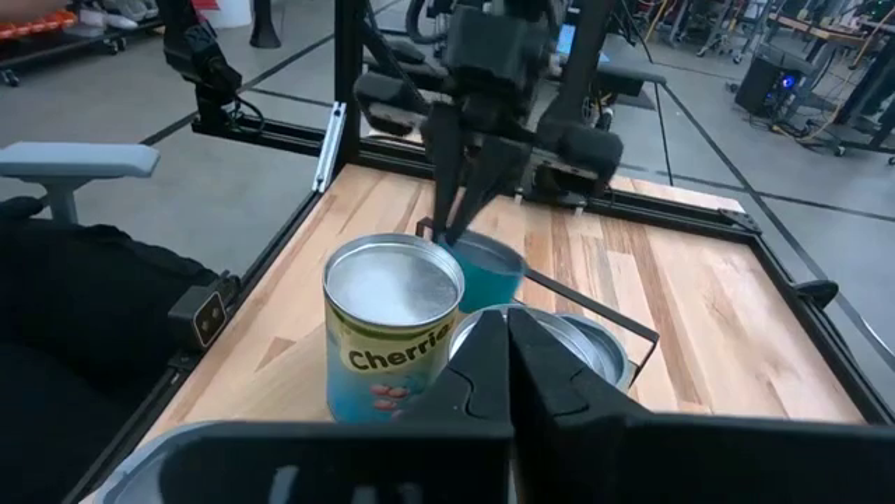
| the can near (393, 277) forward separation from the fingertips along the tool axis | 109 millimeters |
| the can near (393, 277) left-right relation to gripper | Left |
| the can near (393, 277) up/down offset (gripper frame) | Down: 33 millimeters |
